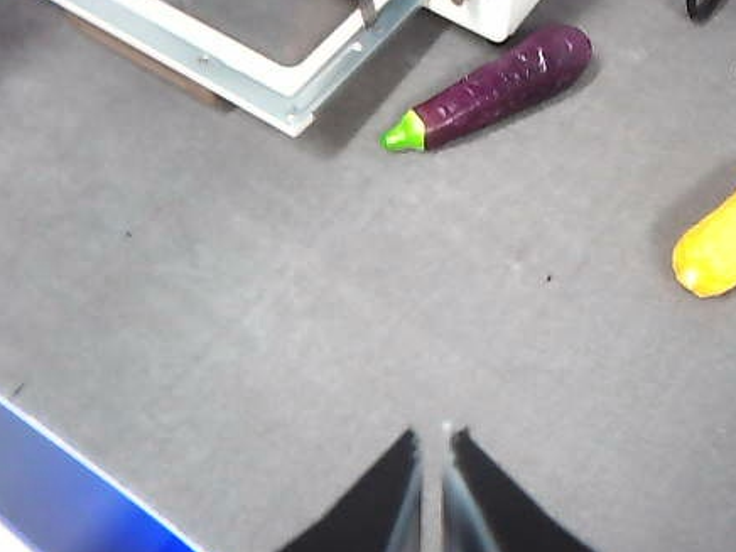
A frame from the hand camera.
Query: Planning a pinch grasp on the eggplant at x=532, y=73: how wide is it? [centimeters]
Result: 3.7
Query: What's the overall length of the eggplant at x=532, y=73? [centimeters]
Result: 15.2
